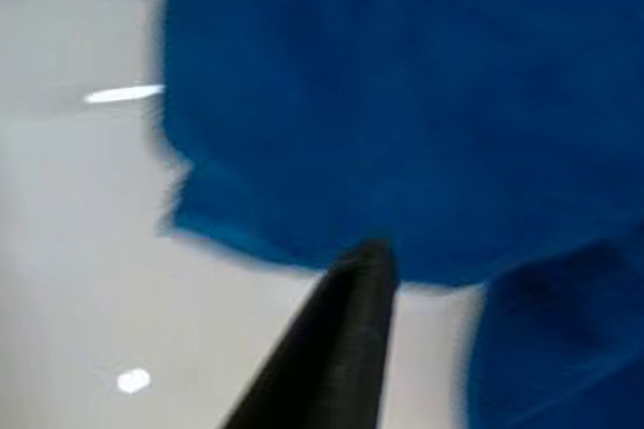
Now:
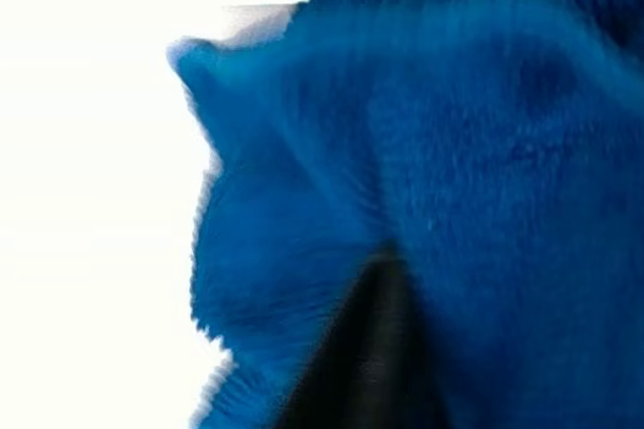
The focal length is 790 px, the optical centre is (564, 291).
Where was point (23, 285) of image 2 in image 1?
[36, 140]
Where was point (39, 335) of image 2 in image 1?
[49, 177]
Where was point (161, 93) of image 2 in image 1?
out of view
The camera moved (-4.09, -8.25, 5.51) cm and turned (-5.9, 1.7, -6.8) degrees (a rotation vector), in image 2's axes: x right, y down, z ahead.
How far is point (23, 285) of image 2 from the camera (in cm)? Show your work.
Same point in image 1: (36, 140)
Lens distortion: small
Corrected for the turn = (36, 140) rotated by (5.9, -1.7, 6.8) degrees = (13, -17)
Disparity in y = -17 - 285 = -302 px
Pixels from centre = -17 - 291 = -308 px
Depth = (focal length * move down - pixels from centre * move ahead) / disparity = (790 * (-8.25) - (-308) * 5.51) / (-302) = (-6517.5 - (-1697.08)) / (-302) = -4820.42 / (-302) = 16.0 cm
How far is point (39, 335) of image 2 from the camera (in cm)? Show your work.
Same point in image 1: (49, 177)
Lens distortion: small
Corrected for the turn = (49, 177) rotated by (5.9, -1.7, 6.8) degrees = (24, 24)
Disparity in y = 24 - 335 = -311 px
Pixels from centre = 24 - 291 = -267 px
Depth = (focal length * move down - pixels from centre * move ahead) / disparity = (790 * (-8.25) - (-267) * 5.51) / (-311) = (-6517.5 - (-1471.17)) / (-311) = -5046.33 / (-311) = 16.2 cm
